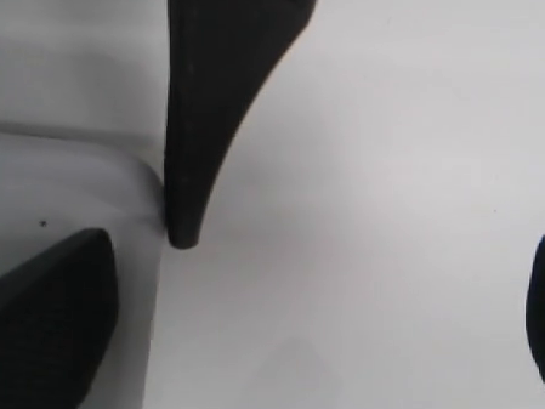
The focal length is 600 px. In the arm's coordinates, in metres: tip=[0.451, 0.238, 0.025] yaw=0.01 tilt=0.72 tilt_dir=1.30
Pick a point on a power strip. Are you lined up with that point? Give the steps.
Power strip: pixel (38, 203)
Going straight down, the gripper lands at: (272, 318)
Error right in the picture ≈ -0.060 m
Error up in the picture ≈ 0.022 m
Picture right, in the arm's axes = (cos(yaw), sin(yaw)) = (cos(0.01), sin(0.01)) = (1.000, 0.010)
Picture up, in the arm's axes = (-sin(yaw), cos(yaw)) = (-0.010, 1.000)
Move = error right * picture right + error up * picture up = -0.060 * (1.000, 0.010) + 0.022 * (-0.010, 1.000) = (-0.060, 0.021) m
Goal = tip + move = (0.451, 0.238) + (-0.060, 0.021) = (0.391, 0.259) m
Distance to move = sqrt((-0.060)^2 + 0.021^2) = 0.064 m
Lined up (within 0.02 m)? 0.064 >= 0.02, so no
